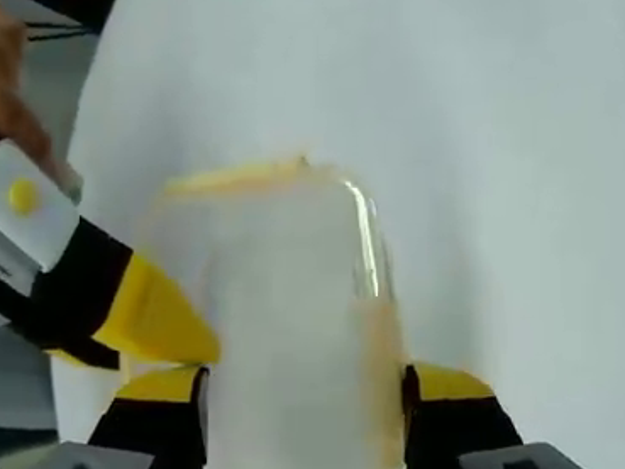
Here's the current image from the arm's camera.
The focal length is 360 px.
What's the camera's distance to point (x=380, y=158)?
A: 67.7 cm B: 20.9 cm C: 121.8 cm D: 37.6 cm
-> B
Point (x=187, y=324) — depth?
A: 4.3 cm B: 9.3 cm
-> B
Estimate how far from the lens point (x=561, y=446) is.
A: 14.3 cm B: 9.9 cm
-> A
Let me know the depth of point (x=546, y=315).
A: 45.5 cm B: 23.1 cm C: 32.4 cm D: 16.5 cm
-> D
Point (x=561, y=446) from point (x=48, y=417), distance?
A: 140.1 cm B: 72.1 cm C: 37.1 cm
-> C
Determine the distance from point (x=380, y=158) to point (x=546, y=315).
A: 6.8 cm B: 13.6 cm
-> B
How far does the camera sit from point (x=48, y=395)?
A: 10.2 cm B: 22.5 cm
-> B
